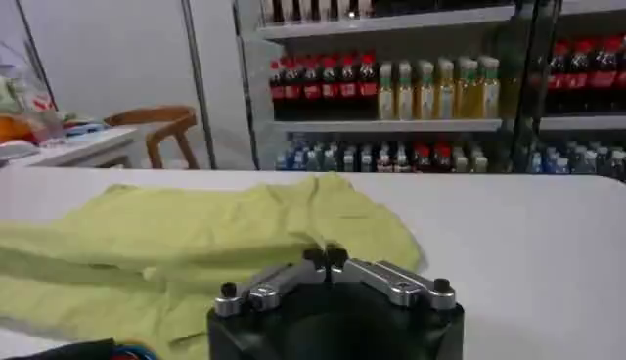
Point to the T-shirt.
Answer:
(196,246)

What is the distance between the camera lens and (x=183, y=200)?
1.699ft

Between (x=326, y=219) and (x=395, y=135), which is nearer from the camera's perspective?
(x=326, y=219)

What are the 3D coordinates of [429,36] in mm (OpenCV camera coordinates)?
(492, -649, 1399)

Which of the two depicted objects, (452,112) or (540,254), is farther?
(452,112)

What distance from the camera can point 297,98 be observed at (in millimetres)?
1296

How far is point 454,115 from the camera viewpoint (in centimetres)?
118.0

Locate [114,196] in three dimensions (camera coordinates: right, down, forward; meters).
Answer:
(-0.347, 0.017, 0.553)

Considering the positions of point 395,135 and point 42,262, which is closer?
point 42,262

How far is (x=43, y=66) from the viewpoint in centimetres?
225.9

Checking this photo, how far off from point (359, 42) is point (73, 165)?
1203mm

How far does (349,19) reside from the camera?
1.167m

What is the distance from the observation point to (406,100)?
1194 mm

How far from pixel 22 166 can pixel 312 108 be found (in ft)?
3.031

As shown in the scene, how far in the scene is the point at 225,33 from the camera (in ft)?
5.985

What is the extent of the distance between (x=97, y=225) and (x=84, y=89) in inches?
91.85

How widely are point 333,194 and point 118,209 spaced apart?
33.5cm

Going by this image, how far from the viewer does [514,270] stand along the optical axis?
311 mm
